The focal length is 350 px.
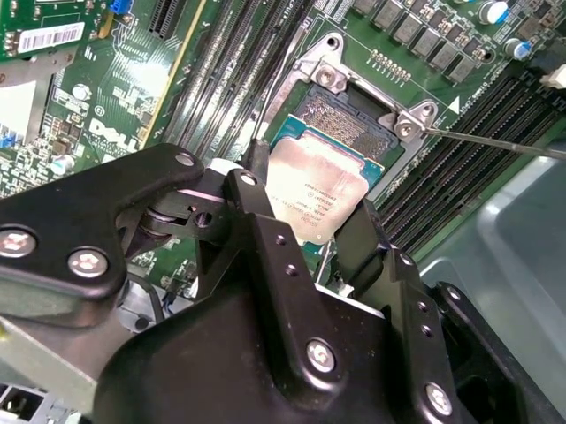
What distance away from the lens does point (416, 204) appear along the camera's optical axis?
0.194 metres

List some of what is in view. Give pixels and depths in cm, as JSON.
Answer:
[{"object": "open socket", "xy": [347, 119], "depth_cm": 17.2}, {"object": "cpu", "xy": [320, 187], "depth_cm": 14.3}, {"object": "green motherboard", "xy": [133, 98], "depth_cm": 17.4}, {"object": "thin metal lever", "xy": [495, 142], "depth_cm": 12.9}]

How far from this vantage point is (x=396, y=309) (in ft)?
0.299

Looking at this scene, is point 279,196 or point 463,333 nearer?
point 463,333

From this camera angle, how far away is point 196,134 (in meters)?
0.179

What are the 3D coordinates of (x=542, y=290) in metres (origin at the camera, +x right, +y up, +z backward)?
(0.110, -0.034, -0.146)

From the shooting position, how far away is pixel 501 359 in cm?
9.2

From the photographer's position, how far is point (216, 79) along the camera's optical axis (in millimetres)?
164

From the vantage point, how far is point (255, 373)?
6.0 cm

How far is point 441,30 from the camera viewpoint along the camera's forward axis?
14.9 cm

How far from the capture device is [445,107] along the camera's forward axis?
0.550 ft

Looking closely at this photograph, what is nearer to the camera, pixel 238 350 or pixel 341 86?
pixel 238 350

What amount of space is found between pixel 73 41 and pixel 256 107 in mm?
78

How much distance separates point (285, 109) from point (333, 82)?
0.026 m

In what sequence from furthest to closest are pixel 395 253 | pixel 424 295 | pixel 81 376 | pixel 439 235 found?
pixel 439 235, pixel 395 253, pixel 424 295, pixel 81 376

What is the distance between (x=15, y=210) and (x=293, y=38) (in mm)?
131

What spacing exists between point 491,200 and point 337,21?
0.413ft

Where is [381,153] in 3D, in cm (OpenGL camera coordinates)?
(5.1, 2.9, -18.0)
